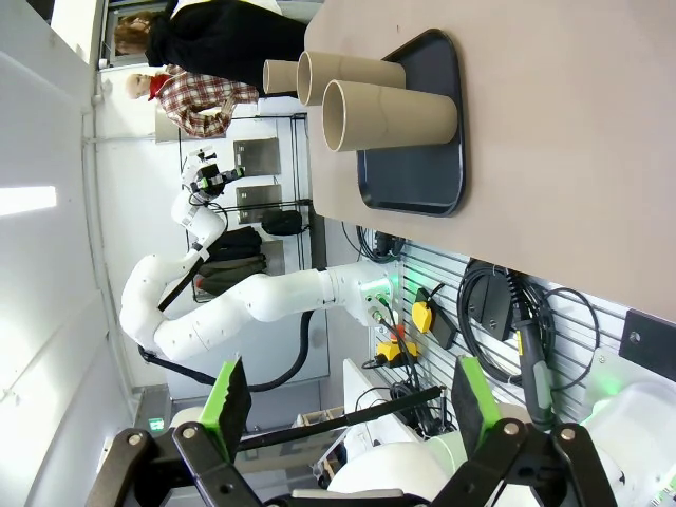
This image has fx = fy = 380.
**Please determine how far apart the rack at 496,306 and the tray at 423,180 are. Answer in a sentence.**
The real-world distance between the rack at 496,306 and the tray at 423,180 is approximately 25.6 cm.

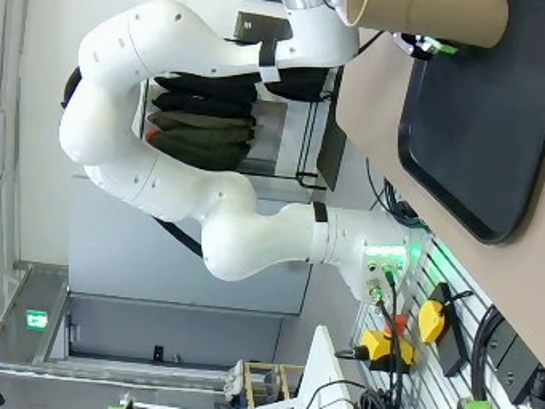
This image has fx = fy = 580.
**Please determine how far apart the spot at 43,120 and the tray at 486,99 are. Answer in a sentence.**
The real-world distance between the spot at 43,120 and the tray at 486,99 is approximately 417.3 cm.

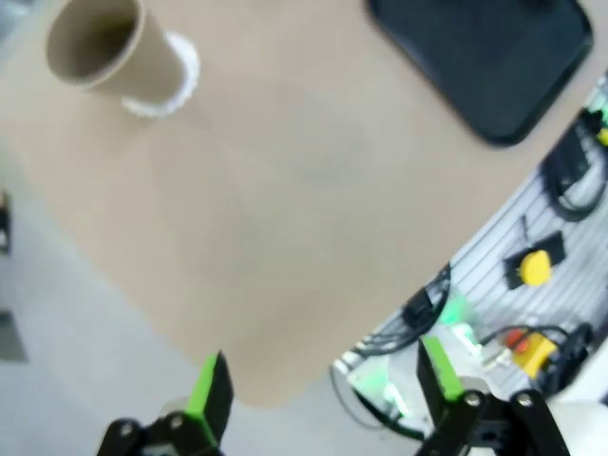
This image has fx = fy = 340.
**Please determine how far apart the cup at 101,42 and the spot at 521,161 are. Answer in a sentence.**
The real-world distance between the cup at 101,42 and the spot at 521,161 is approximately 47.5 cm.

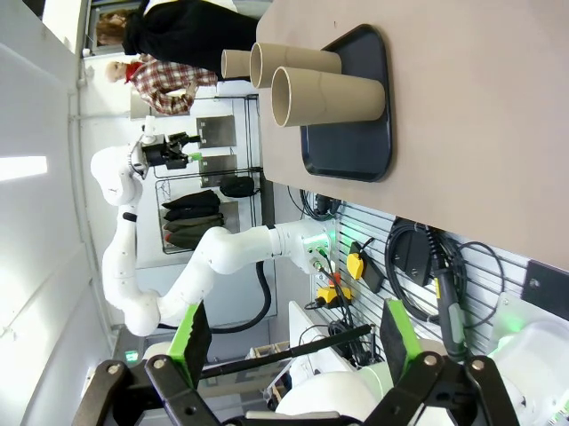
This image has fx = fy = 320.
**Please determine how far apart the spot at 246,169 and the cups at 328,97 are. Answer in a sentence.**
The real-world distance between the spot at 246,169 and the cups at 328,97 is approximately 400.7 cm.

